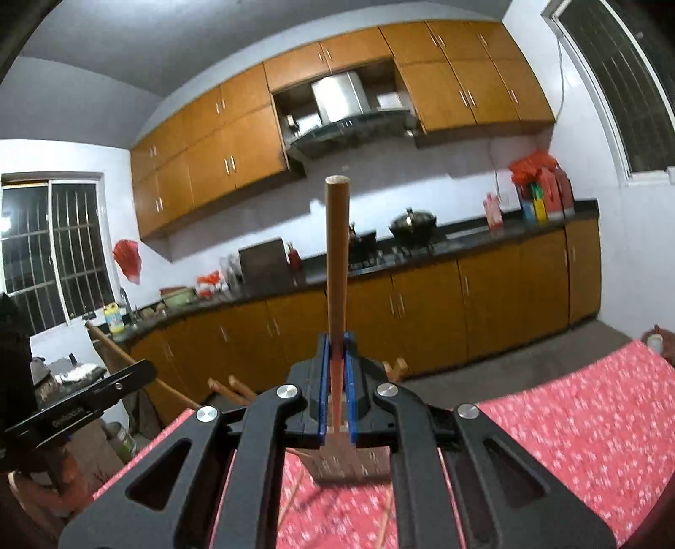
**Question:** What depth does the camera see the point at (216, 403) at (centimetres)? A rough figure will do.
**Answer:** 170 centimetres

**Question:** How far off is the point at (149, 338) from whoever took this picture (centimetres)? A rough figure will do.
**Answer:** 136 centimetres

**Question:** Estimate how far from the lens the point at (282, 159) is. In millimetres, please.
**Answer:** 1572 millimetres

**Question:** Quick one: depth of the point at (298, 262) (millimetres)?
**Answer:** 2004 millimetres

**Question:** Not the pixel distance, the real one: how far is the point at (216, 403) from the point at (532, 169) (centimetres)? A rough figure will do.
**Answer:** 298 centimetres

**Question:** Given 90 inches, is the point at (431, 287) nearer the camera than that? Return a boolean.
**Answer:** True

